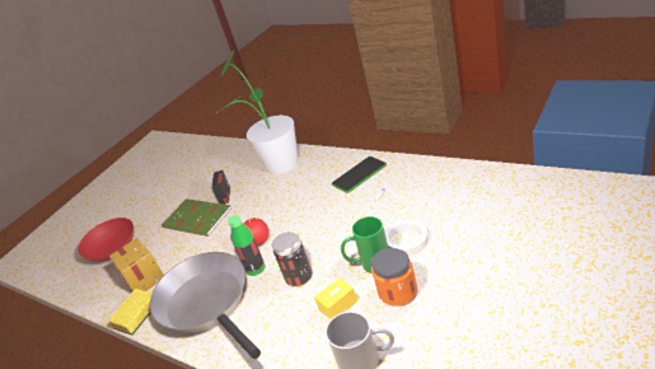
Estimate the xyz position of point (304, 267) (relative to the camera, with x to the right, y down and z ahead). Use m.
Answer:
(-0.053, 0.188, 1.240)

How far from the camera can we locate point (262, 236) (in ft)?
4.509

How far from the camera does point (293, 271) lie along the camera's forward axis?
123.0cm

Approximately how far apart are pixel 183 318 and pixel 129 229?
0.438m

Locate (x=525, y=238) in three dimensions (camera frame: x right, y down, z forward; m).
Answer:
(0.416, 0.116, 1.224)

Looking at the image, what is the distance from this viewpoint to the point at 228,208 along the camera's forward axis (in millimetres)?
1557

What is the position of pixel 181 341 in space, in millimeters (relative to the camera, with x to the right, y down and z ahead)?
(-328, 353, 1210)

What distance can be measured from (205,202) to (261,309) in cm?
48.6

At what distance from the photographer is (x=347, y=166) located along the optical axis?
159.9 cm

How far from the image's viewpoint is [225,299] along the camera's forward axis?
1277 mm

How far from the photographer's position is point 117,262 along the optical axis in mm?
1342

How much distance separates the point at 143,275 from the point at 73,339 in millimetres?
1584

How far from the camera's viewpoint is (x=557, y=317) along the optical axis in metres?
1.054

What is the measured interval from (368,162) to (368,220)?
371 mm

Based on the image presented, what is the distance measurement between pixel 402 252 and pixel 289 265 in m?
0.251

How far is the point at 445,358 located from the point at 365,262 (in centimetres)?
27.5

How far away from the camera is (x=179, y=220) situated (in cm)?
156.5

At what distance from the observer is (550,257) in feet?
3.835
